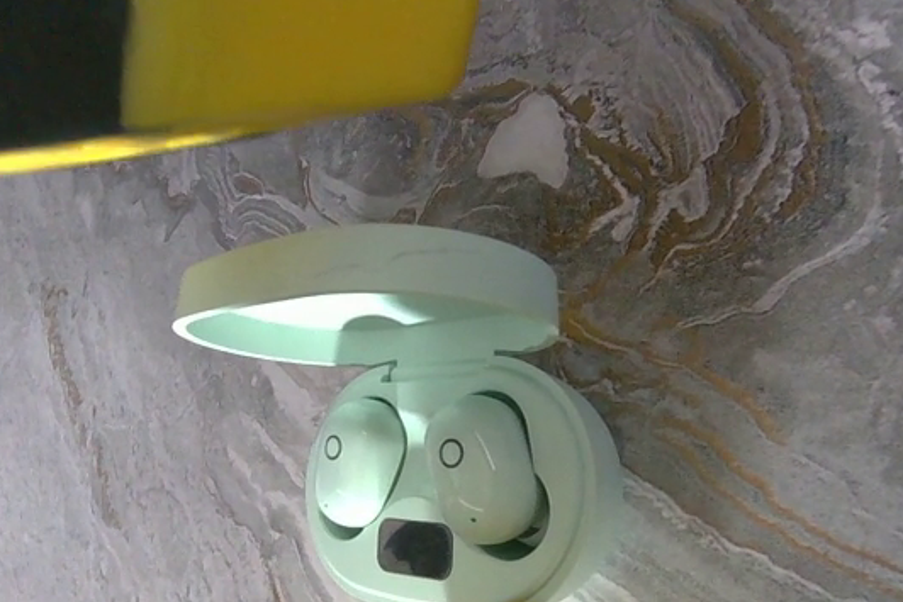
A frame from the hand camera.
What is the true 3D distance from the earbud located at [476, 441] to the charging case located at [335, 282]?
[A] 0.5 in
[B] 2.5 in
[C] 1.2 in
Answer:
C
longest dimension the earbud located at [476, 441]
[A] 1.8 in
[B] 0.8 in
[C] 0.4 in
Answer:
B
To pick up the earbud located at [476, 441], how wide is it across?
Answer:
0.6 in
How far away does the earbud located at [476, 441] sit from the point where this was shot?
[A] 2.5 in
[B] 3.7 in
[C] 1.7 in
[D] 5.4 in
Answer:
B
